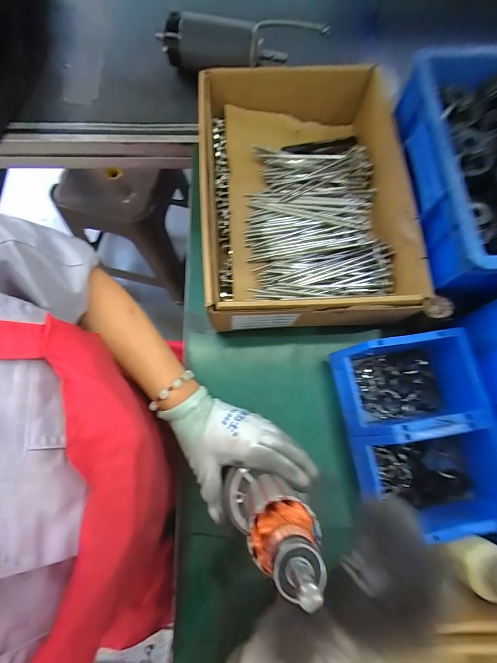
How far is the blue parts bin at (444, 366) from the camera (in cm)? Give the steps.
Edges: (338, 398), (481, 379)
True span ≈ 18.2 cm
Span in the image = sqrt((481 - 338)^2 + (398 - 379)^2) = 144 px
Focal length ≈ 300 px
Depth = focal length * true span / span in the image = 300 * 18.2 / 144 = 37.9 cm
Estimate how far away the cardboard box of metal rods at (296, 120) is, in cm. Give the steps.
Edges: (315, 66), (315, 326)
True span ≈ 37.2 cm
Span in the image = 326 - 66 = 260 px
Depth = focal length * true span / span in the image = 300 * 37.2 / 260 = 42.9 cm
